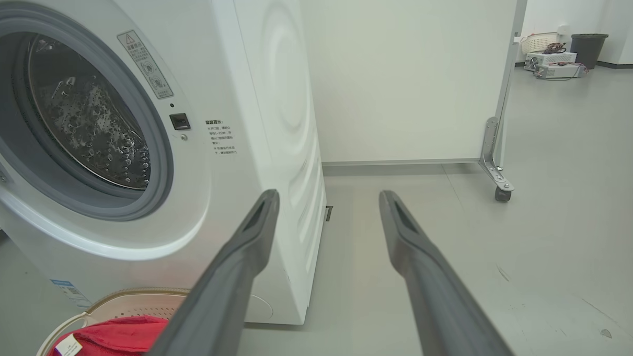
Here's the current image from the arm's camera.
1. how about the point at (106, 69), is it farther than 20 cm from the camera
yes
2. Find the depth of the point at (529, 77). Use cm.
The camera is 230.1 cm from the point at (529, 77).
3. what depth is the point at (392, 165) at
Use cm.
Depth: 109.2 cm.
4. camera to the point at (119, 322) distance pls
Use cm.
It's roughly 36.8 cm from the lens.
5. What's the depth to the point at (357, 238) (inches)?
Close to 29.3 in.
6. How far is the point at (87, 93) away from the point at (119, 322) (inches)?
Roughly 21.8 in.
